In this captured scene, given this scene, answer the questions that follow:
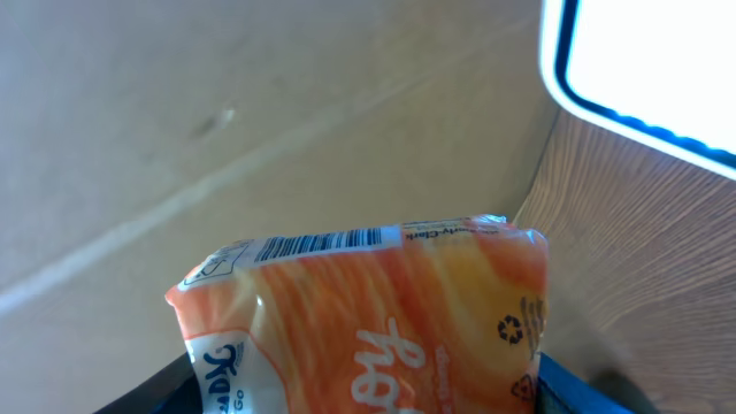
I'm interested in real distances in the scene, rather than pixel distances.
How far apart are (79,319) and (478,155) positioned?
0.34 metres

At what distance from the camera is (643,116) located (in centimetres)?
12.8

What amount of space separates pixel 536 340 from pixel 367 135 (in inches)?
7.57

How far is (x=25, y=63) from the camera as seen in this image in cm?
12.7

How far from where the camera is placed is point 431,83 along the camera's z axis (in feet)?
0.75

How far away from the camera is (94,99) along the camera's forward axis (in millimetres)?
146

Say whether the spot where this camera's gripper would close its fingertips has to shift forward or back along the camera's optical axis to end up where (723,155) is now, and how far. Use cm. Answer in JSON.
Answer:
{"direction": "forward", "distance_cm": 2.3}

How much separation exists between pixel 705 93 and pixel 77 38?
0.660 ft

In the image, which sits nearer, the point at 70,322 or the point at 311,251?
the point at 311,251

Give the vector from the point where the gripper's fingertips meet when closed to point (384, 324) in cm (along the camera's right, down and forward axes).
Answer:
(0.4, -1.3, -2.8)

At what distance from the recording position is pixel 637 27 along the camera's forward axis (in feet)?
0.35

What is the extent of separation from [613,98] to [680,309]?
0.27 metres

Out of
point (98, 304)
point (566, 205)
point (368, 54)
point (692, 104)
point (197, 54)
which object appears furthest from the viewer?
point (566, 205)

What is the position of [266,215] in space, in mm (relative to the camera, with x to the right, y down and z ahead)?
(-70, 7, 264)

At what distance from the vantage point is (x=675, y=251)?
10.59 inches

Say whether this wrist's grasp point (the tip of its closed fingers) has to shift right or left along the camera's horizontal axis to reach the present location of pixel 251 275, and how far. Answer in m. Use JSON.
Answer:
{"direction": "left", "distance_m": 0.021}

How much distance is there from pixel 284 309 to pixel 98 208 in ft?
0.58

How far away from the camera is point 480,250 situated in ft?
0.22

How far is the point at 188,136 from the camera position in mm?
182

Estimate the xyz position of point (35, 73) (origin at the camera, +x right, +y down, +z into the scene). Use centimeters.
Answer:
(-11.6, -4.6, 13.0)

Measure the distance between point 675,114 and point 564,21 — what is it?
47mm

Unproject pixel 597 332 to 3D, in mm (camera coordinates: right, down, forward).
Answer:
(307, 168, 487)

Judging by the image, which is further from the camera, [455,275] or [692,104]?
[692,104]

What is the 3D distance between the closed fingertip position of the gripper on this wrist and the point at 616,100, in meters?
0.12

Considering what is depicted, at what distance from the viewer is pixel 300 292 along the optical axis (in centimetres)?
6.9

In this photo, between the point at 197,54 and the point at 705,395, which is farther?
the point at 705,395

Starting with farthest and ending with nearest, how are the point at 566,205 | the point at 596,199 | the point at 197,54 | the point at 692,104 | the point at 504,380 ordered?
the point at 566,205, the point at 596,199, the point at 197,54, the point at 692,104, the point at 504,380
